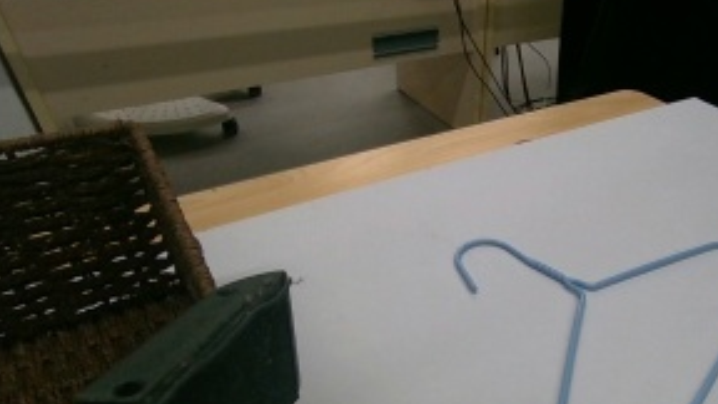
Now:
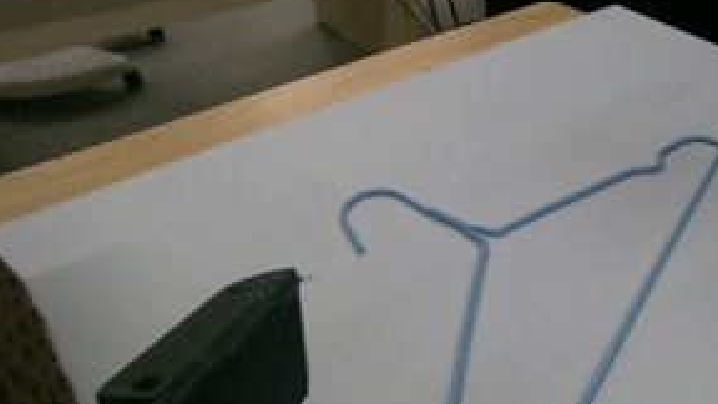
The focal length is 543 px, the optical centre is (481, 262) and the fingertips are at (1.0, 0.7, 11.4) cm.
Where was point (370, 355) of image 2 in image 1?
[482, 380]
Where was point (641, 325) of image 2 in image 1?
out of view
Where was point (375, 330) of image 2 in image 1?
[486, 359]
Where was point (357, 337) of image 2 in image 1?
[471, 364]
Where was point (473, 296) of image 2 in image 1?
[573, 339]
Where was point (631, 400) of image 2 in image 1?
out of view
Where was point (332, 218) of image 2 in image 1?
[448, 260]
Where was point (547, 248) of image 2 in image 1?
[637, 304]
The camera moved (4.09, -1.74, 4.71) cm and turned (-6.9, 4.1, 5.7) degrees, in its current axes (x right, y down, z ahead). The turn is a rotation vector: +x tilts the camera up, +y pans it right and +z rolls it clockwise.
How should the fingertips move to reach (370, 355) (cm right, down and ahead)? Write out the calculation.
Match in image 1: (482, 380)
Lens distortion: small
Without the rotation = (482, 380) rotated by (6.9, -4.1, -5.7) degrees = (452, 314)
Disparity in x = 452 - 370 = 82 px
Pixels from centre = 452 - 481 = -29 px
Depth = (focal length * move right - pixels from centre * move ahead) / disparity = (543 * 4.09 - (-29) * 4.71) / 82 = (2220.87 - (-136.59)) / 82 = 2357.46 / 82 = 28.7 cm
Right of the camera = (x - centre x) * depth / focal length = (370 - 481) * 28.7 / 543 = -5.9 cm
Down from the camera = (y - centre y) * depth / focal length = (355 - 262) * 28.7 / 543 = 4.9 cm
From the fingertips = (right, down, depth) - fingertips = (-5.9, 4.9, 28.7) - (1.0, 0.7, 11.4) = (-6.9, 4.2, 17.3) cm
Between the fingers? no
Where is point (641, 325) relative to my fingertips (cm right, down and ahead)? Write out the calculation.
Match in image 1: out of view, so can't triangulate
Depth: about 30.0 cm
Right of the camera = (x - centre x) * depth / focal length = (641 - 481) * 30.0 / 543 = 8.8 cm
Down from the camera = (y - centre y) * depth / focal length = (325 - 262) * 30.0 / 543 = 3.5 cm
From the fingertips = (right, down, depth) - fingertips = (8.8, 3.5, 30.0) - (1.0, 0.7, 11.4) = (7.8, 2.8, 18.6) cm
Between the fingers? no
